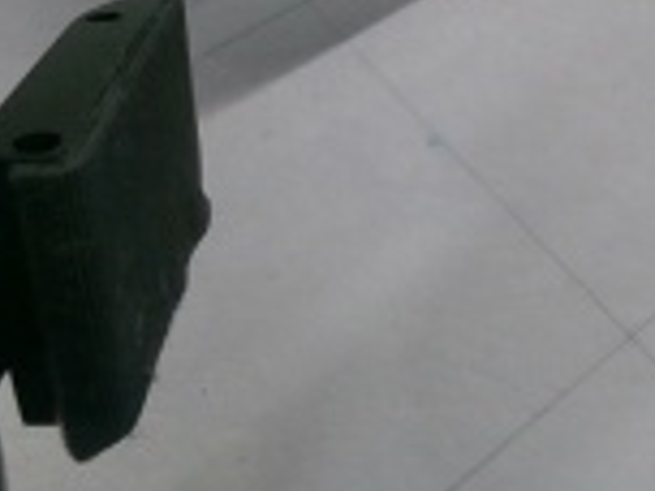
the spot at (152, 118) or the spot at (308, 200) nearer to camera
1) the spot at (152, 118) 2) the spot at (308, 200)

1

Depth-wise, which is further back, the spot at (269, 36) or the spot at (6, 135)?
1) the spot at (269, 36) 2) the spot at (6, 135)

1

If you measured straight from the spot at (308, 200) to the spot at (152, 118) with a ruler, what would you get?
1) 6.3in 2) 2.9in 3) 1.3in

2

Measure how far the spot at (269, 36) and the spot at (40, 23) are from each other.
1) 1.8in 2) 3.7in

1

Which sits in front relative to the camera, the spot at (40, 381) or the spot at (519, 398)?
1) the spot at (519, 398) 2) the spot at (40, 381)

2

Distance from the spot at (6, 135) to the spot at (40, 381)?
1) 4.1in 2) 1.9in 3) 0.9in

3

